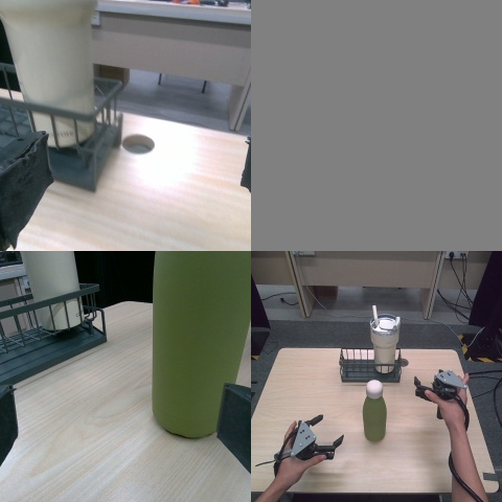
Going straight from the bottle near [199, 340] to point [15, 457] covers 188 millimeters.
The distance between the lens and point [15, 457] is 202 millimeters.
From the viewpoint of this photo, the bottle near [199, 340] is 165 millimeters away.
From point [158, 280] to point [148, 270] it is 1117 millimeters.
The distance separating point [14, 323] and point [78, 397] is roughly 1572 millimeters.
